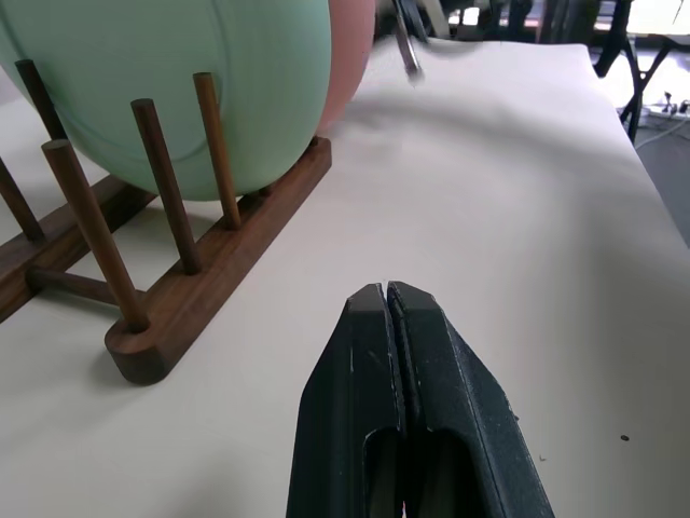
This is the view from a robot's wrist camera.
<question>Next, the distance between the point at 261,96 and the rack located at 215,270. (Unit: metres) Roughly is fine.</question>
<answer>0.09</answer>
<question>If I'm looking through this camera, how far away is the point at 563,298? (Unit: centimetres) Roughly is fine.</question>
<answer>22</answer>
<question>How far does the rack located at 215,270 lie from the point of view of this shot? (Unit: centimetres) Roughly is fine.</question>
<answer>21</answer>
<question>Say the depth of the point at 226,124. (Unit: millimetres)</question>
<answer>203</answer>
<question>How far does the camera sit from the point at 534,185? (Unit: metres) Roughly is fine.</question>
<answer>0.31</answer>
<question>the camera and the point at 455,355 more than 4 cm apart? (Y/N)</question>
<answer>Y.</answer>
